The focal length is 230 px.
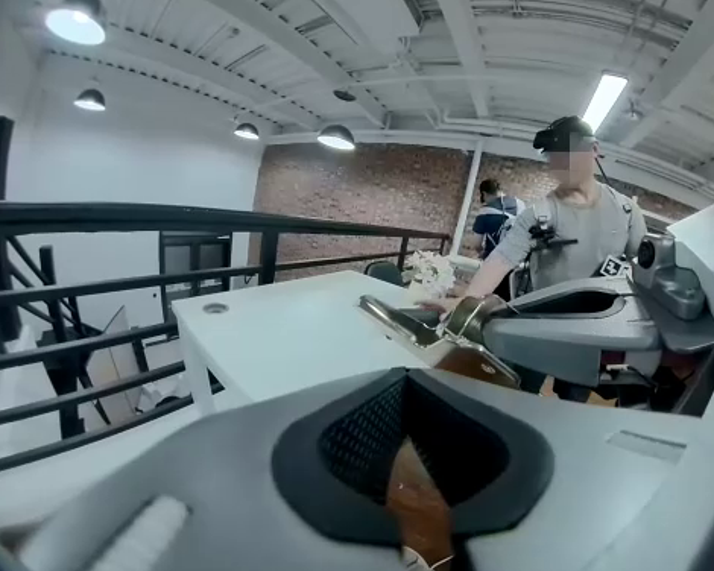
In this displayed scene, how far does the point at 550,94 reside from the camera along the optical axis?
59.39 inches

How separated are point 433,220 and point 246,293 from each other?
3320 millimetres

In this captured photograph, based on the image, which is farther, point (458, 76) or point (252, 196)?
point (252, 196)

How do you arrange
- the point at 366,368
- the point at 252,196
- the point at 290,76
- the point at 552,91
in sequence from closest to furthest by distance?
the point at 366,368, the point at 552,91, the point at 290,76, the point at 252,196

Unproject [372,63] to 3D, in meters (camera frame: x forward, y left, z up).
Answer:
(2.141, -0.056, 2.789)

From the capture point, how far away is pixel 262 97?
3.429 metres

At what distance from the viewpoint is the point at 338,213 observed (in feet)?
14.915

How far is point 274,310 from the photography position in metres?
0.644

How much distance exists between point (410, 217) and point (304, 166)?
296.9 cm

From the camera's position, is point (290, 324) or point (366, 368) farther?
point (290, 324)

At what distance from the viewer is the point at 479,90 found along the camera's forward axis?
1.730 m

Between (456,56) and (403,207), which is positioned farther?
(403,207)

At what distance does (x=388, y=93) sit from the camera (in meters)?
2.835

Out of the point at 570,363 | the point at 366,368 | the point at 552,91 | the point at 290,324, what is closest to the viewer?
the point at 570,363

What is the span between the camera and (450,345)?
144 millimetres

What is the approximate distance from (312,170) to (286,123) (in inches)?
76.91

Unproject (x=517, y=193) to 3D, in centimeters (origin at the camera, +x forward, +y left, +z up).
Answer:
(260.4, -226.9, 130.9)

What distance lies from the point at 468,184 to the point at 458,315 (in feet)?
11.440

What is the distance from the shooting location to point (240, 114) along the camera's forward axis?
4591 millimetres

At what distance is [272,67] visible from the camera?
8.535 ft

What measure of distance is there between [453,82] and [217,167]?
5.365m

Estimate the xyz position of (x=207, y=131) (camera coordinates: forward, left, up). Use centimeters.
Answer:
(425.3, 356.1, 329.9)

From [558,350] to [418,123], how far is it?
174.23 inches
